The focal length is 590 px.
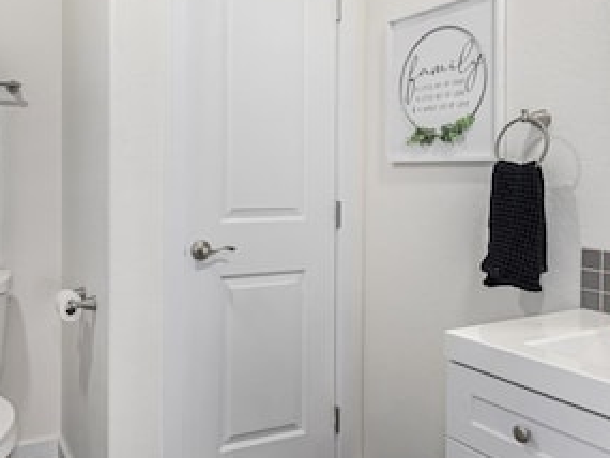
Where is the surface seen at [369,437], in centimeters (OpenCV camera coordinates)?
(22, 78, 238)

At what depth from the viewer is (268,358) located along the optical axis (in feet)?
7.17

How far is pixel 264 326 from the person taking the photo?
2161 millimetres

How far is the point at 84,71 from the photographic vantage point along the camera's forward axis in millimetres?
2026

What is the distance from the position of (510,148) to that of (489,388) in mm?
765

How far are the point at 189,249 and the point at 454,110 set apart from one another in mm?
978

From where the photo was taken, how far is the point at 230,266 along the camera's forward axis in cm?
207

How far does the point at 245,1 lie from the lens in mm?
2009

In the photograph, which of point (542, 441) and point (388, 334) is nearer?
point (542, 441)

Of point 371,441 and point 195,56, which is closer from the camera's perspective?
point 195,56

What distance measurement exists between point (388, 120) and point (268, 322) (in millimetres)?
848

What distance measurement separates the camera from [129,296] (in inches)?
73.0

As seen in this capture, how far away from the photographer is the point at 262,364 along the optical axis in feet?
7.13

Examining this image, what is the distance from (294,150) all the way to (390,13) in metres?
0.61

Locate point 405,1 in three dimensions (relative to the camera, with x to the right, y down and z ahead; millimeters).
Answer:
(344, -812, 2117)

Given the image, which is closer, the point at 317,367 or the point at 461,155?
the point at 461,155

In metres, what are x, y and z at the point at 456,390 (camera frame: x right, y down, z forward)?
(0.33, 0.36, 1.45)

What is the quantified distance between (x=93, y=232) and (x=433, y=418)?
1292mm

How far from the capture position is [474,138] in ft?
6.31

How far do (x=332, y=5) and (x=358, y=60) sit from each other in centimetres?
23

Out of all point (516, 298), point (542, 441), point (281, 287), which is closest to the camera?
point (542, 441)

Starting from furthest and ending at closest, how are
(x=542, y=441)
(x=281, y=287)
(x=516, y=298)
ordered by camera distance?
(x=281, y=287), (x=516, y=298), (x=542, y=441)

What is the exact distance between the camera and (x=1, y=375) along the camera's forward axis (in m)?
2.35
